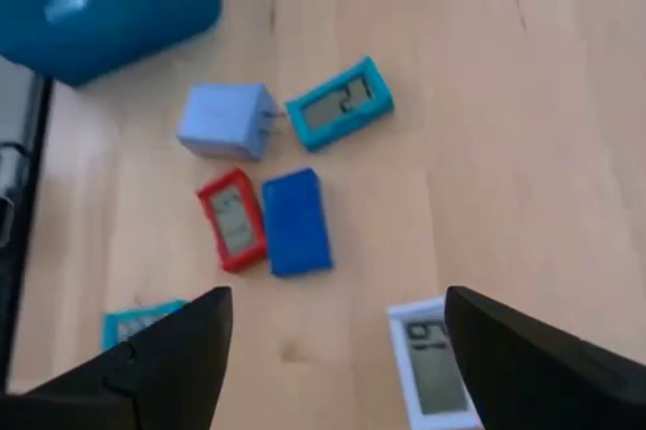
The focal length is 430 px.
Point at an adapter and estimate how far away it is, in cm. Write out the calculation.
Position in the image: (226, 119)
Endpoints: (180, 116), (272, 123)
Apparent size = √((272 - 180)² + (123 - 116)²) = 92 px
Real size ≈ 6.4 cm
Distance from the camera = focal length × real size / apparent size = 430 × 6.4 / 92 = 29.9 cm
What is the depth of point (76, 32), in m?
0.324
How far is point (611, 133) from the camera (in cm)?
22.2
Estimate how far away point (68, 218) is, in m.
0.350
